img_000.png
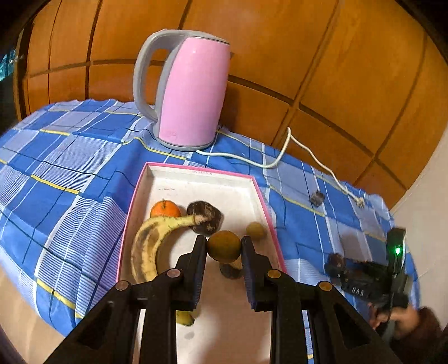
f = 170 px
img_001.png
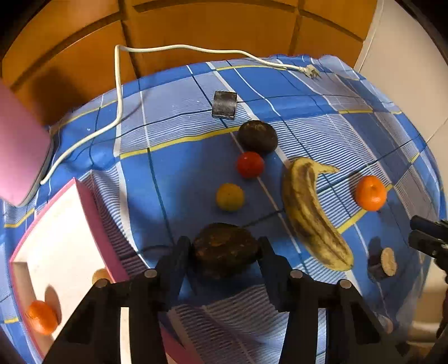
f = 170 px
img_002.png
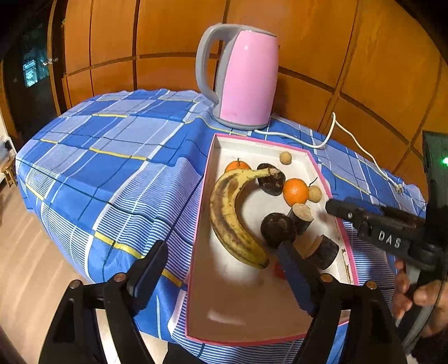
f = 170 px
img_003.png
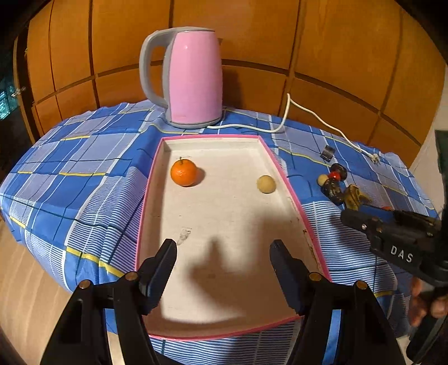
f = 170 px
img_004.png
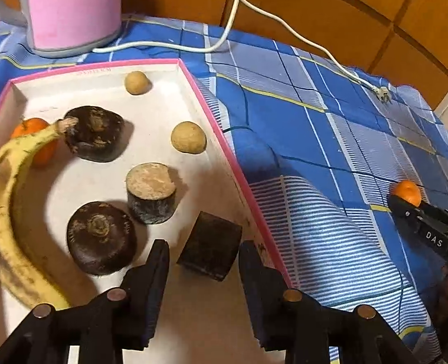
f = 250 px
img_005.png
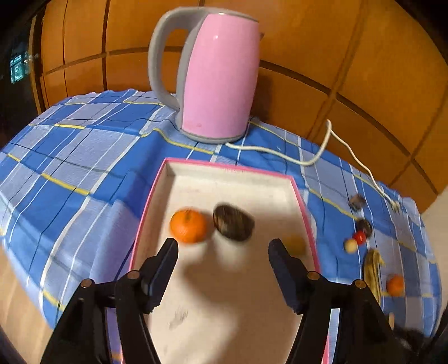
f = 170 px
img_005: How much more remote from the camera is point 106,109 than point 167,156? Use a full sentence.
Seen from the camera, point 106,109 lies further off than point 167,156 by about 9.5 cm.

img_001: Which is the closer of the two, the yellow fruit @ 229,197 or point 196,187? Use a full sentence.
Measured from the camera, the closer of the yellow fruit @ 229,197 and point 196,187 is the yellow fruit @ 229,197.

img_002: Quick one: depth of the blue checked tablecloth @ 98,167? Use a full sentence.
The blue checked tablecloth @ 98,167 appears at a camera distance of 25.0 cm.

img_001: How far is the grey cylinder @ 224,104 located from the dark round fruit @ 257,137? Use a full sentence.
The distance separating the grey cylinder @ 224,104 and the dark round fruit @ 257,137 is roughly 5.8 cm.

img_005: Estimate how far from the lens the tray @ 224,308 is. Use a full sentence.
The tray @ 224,308 lies at roughly 14.3 cm from the camera.

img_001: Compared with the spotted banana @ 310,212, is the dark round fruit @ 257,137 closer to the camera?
No

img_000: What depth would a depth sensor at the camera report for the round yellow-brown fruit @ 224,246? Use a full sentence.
The round yellow-brown fruit @ 224,246 lies at roughly 11.0 cm from the camera.

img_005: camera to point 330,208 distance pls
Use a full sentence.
The distance from the camera to point 330,208 comes out to 26.9 cm.

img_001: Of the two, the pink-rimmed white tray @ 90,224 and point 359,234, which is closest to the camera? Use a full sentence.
Between the pink-rimmed white tray @ 90,224 and point 359,234, the lens is nearest to the pink-rimmed white tray @ 90,224.

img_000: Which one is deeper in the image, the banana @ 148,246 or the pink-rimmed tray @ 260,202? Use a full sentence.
Of the pink-rimmed tray @ 260,202 and the banana @ 148,246, the camera is farther from the pink-rimmed tray.

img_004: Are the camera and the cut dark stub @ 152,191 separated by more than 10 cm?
Yes

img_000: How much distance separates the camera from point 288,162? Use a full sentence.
Point 288,162 has a depth from the camera of 46.6 cm.

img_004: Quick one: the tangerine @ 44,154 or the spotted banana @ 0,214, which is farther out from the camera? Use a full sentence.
When the spotted banana @ 0,214 and the tangerine @ 44,154 are compared by camera distance, the farther is the tangerine.

